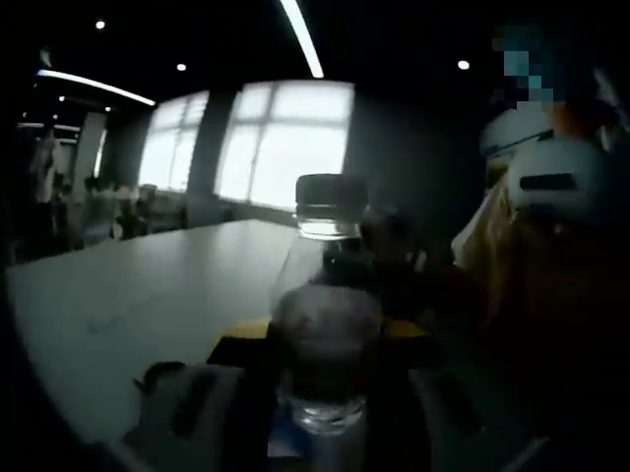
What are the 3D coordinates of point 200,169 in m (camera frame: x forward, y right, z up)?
(2.607, -1.817, 0.905)

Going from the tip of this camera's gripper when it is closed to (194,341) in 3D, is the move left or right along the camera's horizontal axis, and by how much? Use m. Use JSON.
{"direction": "left", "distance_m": 0.272}

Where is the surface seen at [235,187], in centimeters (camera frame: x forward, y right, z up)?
(254.9, -115.6, 57.5)

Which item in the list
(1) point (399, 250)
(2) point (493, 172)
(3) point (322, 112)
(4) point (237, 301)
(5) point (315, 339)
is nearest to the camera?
(5) point (315, 339)

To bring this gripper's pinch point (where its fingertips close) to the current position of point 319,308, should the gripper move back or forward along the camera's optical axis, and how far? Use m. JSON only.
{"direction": "back", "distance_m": 0.046}

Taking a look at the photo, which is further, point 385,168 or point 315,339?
point 385,168

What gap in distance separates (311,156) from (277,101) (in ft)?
3.204

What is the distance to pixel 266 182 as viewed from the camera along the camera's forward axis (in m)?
2.476

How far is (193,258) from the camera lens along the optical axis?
2.573 feet

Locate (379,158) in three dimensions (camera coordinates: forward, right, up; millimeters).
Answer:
(2168, 624, 801)

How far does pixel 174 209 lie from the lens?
6.920ft

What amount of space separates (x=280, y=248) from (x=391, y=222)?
1.114 meters

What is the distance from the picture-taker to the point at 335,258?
81mm

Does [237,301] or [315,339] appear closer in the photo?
[315,339]

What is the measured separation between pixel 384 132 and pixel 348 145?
443mm

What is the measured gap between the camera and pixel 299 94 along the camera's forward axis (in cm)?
230.7

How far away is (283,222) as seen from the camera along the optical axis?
2461mm

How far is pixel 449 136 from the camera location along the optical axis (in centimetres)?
193.6

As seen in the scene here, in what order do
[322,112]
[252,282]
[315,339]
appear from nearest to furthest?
[315,339] < [252,282] < [322,112]

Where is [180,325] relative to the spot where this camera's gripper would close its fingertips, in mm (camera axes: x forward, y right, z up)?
(241, -330, -172)

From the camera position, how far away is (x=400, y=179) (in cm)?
214.0

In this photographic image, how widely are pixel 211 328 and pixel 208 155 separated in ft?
9.544

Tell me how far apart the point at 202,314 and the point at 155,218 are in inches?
93.10

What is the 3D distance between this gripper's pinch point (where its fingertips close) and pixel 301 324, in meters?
0.048

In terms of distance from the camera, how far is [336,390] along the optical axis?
7.7 centimetres

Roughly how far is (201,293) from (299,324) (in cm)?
60.2

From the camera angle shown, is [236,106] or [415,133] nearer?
[415,133]
